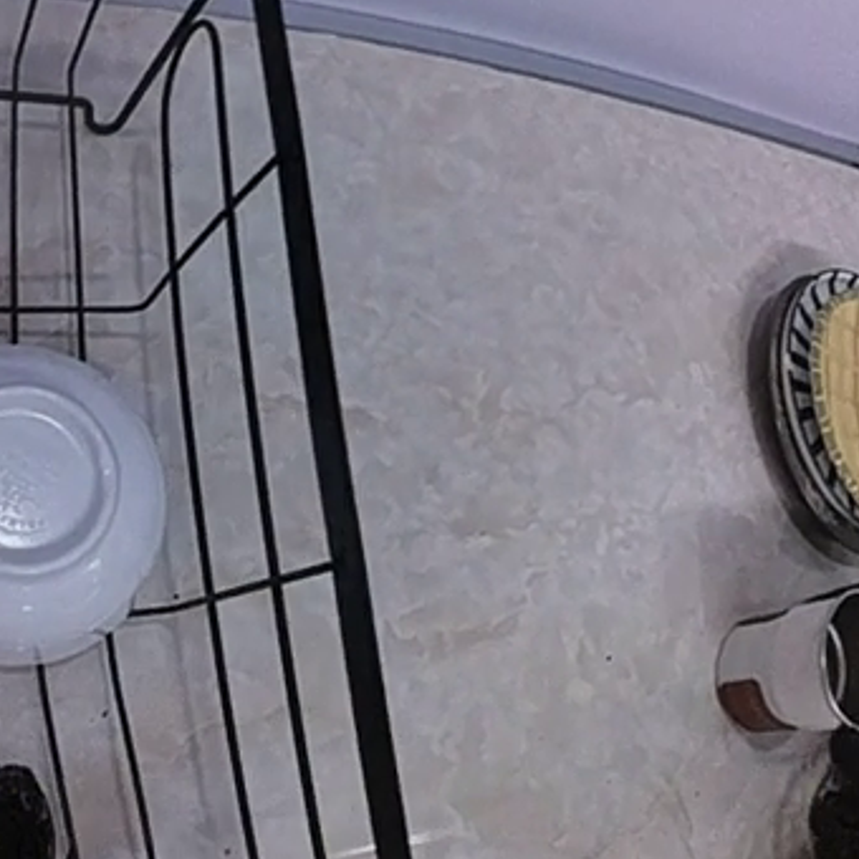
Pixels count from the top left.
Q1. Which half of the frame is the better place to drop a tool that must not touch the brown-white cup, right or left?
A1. left

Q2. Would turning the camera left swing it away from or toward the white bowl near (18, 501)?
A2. toward

